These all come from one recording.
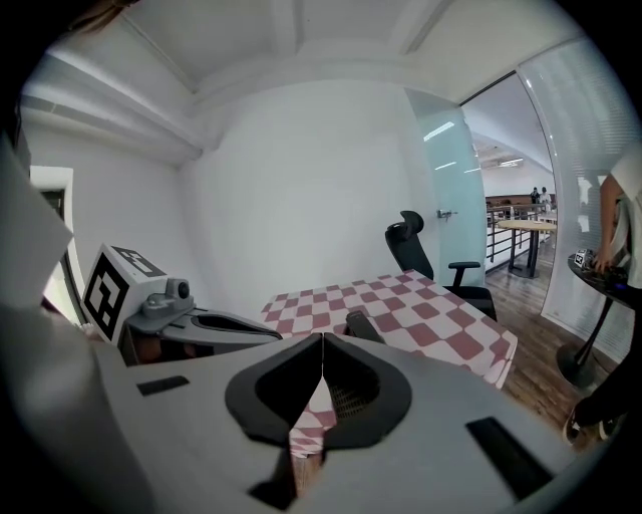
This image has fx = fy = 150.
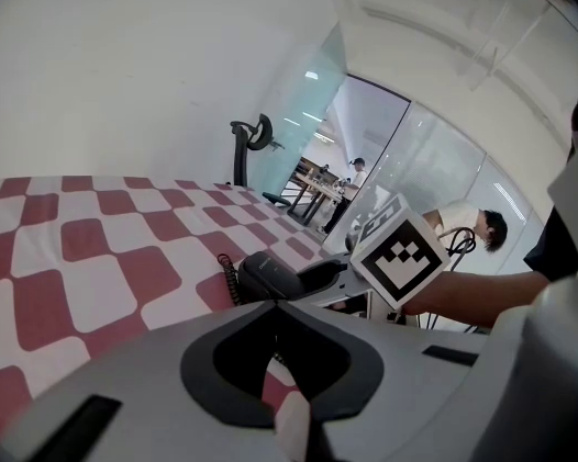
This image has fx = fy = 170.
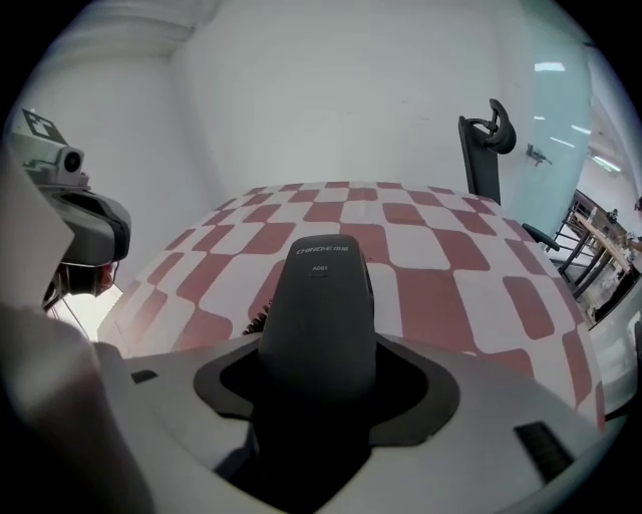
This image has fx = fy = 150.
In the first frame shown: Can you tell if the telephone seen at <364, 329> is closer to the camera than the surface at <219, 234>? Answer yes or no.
Yes.

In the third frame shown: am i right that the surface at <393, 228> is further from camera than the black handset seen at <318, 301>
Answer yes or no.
Yes.

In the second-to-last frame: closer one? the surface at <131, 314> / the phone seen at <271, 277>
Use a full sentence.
The nearer to the camera, of the surface at <131, 314> and the phone seen at <271, 277>, is the surface at <131, 314>.

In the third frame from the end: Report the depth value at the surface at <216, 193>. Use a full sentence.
The depth at the surface at <216, 193> is 114.0 cm.

